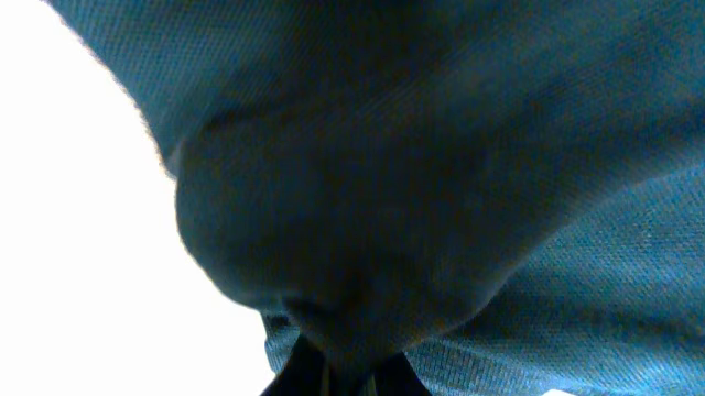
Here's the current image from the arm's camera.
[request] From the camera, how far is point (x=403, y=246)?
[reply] The camera is 8.1cm from point (x=403, y=246).
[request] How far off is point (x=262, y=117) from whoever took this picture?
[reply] I'd say 7.3cm.
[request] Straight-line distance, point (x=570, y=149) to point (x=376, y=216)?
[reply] Just about 4.2cm.
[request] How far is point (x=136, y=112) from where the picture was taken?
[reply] 7.5cm.
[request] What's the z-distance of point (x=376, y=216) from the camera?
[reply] I'd estimate 7.9cm.
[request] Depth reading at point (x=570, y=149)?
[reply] Roughly 7.2cm.
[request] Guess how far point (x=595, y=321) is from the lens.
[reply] Its depth is about 8.7cm.
